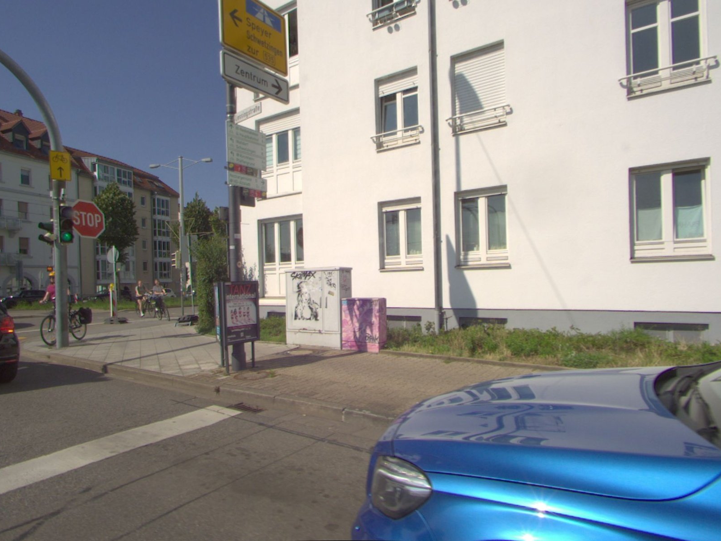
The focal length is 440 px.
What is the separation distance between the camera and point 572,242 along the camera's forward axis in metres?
8.42

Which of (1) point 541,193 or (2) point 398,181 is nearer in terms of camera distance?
(1) point 541,193

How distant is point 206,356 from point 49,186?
49.2 metres

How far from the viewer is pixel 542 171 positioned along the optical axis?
8685 mm

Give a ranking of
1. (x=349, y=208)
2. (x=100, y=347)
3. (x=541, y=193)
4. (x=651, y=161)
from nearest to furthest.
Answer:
1. (x=651, y=161)
2. (x=541, y=193)
3. (x=100, y=347)
4. (x=349, y=208)

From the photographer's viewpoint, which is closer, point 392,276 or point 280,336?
point 280,336

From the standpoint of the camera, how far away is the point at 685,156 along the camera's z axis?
7532 millimetres

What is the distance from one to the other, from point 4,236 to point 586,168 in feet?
167

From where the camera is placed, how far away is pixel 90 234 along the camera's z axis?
34.5ft

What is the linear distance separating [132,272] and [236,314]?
180 feet

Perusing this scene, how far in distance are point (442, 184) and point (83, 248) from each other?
169ft

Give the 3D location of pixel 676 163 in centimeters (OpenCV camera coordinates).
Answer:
(526, -172, 761)

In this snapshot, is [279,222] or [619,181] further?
[279,222]

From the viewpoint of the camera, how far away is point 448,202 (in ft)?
31.9

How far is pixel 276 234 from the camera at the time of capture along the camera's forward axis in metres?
12.7

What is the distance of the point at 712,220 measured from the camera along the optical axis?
743 centimetres

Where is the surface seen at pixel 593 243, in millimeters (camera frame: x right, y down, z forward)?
(4237, -471, 8229)

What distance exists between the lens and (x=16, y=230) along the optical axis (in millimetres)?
41722

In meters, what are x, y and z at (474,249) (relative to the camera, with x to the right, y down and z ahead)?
(2.43, -0.44, 9.59)

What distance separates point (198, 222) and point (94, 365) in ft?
134

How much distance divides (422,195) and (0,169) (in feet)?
159

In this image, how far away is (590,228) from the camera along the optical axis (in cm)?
827

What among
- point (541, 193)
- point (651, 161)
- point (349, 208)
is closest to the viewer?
point (651, 161)
